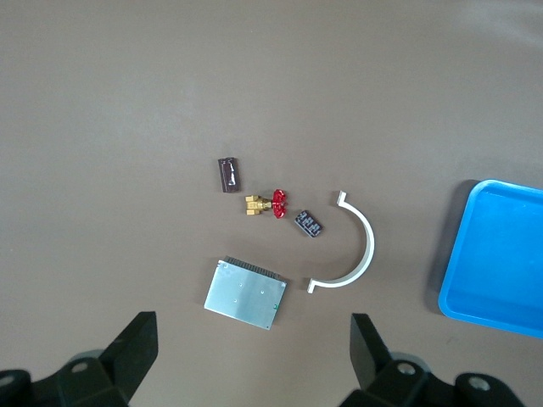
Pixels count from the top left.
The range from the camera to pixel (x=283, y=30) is 58.2 cm.
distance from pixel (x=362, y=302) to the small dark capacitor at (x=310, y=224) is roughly 19.2 cm
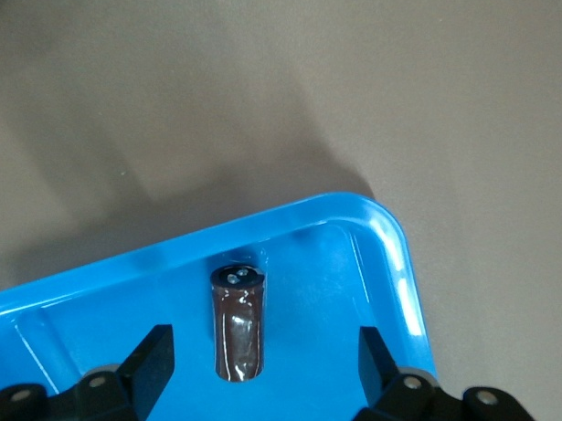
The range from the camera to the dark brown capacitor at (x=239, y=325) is 18.9 cm.
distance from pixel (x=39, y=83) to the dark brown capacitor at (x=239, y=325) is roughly 16.2 cm
